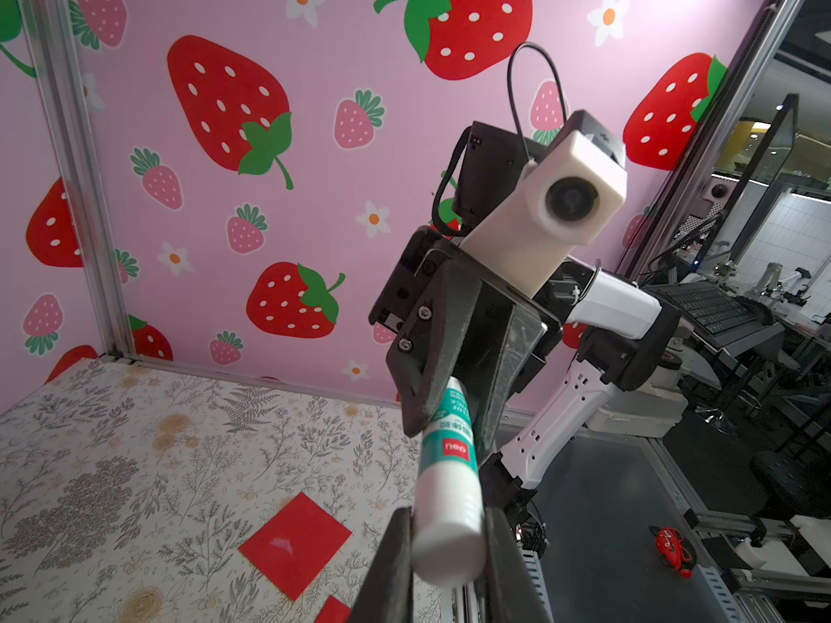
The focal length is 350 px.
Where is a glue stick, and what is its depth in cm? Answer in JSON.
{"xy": [450, 543], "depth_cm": 8.1}
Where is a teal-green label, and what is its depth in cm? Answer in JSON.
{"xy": [446, 444], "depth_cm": 11.1}
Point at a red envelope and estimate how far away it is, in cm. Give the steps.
Pixel: (301, 537)
Opposite edges: (269, 520), (323, 567)
Size in pixels = sqrt((323 - 269)^2 + (567 - 520)^2) = 72 px
True size: about 10.3 cm
Distance = focal length * true size / size in pixels = 350 * 10.3 / 72 = 50.1 cm
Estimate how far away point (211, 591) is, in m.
0.43
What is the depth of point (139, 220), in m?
0.61
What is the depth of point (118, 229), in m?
0.61
